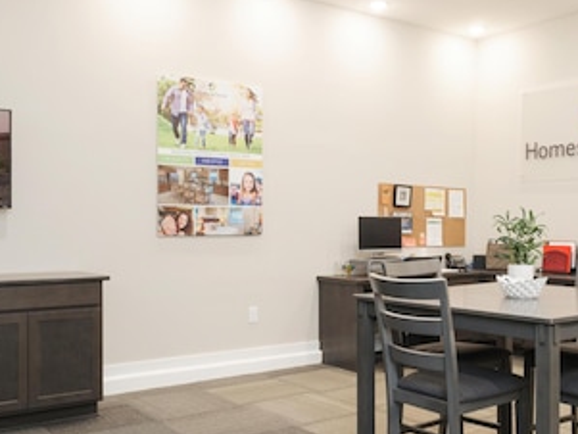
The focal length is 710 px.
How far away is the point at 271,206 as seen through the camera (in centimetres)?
579

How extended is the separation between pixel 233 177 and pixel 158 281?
3.27 feet

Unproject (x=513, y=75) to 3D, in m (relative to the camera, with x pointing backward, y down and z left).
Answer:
(-6.85, -1.34, -2.15)

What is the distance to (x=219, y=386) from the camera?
17.0 ft

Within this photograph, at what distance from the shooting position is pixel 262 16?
5.83 m

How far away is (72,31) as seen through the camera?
4971mm

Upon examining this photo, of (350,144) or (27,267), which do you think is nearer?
(27,267)

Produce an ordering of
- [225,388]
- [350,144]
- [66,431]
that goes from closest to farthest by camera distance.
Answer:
[66,431] → [225,388] → [350,144]

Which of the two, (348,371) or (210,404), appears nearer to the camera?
(210,404)

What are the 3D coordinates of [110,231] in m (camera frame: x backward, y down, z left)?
(-5.04, 0.11, 1.24)

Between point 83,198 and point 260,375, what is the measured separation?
1.89 m

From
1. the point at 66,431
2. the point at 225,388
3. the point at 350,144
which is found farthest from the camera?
the point at 350,144

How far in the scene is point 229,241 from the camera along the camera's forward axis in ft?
18.3

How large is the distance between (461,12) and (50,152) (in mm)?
3691

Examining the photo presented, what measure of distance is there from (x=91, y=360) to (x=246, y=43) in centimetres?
277

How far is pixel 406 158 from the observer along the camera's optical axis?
6646mm

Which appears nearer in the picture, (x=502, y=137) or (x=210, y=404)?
(x=210, y=404)

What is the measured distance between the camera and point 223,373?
5.48 meters

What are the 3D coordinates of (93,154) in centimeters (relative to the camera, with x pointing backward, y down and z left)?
(-501, -42, 134)

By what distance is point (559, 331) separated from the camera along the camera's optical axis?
2.31 m

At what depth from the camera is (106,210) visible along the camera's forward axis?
5.04m

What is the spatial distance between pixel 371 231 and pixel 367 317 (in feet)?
10.1

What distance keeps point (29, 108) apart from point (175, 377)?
2108mm
